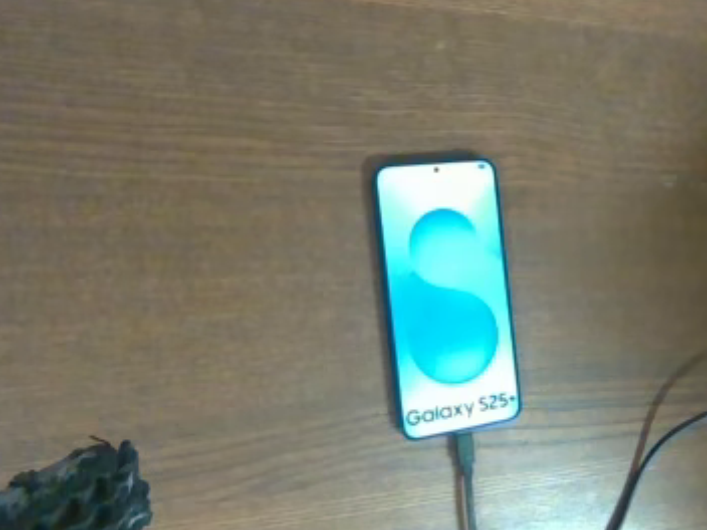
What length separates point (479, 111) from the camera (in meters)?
0.40

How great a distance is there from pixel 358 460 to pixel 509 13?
288 mm

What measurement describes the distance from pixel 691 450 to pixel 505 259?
19.5 cm

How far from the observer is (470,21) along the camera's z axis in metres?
0.40

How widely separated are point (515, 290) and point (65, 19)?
0.28 meters

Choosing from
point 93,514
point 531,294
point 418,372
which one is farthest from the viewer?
point 531,294

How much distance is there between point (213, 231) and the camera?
362 millimetres

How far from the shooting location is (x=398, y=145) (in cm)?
38.4

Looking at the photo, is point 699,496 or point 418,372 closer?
point 418,372

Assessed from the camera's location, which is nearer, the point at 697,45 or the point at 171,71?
the point at 171,71

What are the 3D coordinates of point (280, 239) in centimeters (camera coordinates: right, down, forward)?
(-3.9, -1.4, 36.9)

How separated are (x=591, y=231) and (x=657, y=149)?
0.08 meters

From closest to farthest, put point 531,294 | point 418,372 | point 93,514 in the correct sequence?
point 93,514 < point 418,372 < point 531,294

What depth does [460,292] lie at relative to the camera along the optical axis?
1.245 ft

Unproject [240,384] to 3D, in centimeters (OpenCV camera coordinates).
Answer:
(-5.9, 6.4, 36.3)

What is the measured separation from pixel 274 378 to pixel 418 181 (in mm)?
136

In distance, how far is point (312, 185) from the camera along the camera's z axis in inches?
14.69

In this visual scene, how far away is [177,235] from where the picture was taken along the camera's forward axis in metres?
0.36

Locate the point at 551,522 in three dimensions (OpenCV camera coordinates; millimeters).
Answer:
(125, 163, 399)

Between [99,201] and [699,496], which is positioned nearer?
[99,201]

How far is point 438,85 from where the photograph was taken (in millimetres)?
390

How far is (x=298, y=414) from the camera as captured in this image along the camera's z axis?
0.37 meters

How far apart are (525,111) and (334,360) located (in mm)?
194
